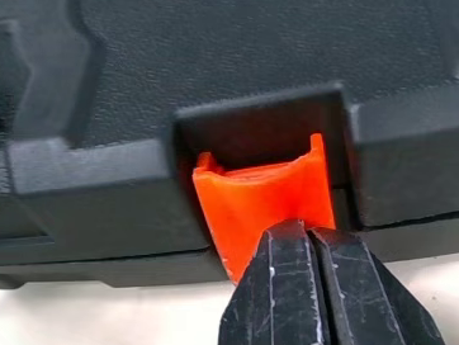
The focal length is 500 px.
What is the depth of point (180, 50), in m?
0.114
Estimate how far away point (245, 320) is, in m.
0.072
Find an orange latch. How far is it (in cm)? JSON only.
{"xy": [259, 198], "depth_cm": 10.4}
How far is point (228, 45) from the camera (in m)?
0.111
